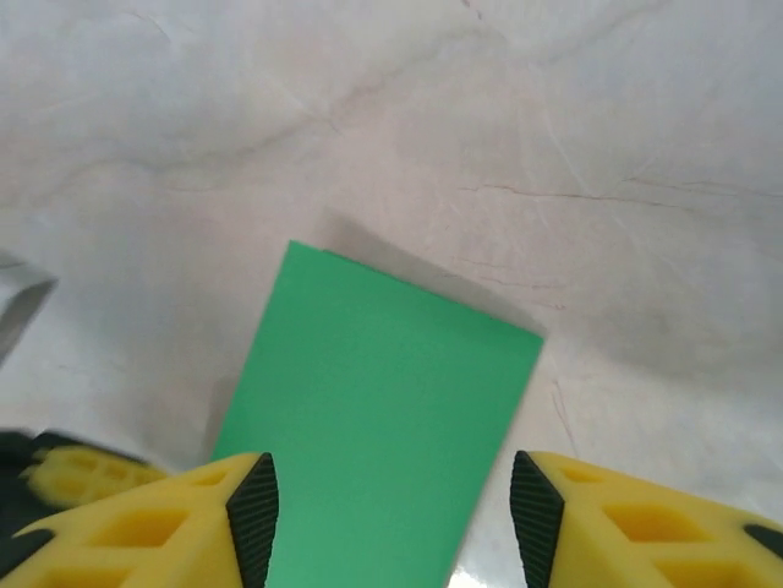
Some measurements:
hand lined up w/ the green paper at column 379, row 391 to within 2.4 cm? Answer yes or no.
No.

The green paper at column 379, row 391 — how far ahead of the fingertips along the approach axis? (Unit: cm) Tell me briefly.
7.8 cm.

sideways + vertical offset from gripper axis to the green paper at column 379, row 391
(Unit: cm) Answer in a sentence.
Move the gripper 0.4 cm to the left and 3.9 cm down.

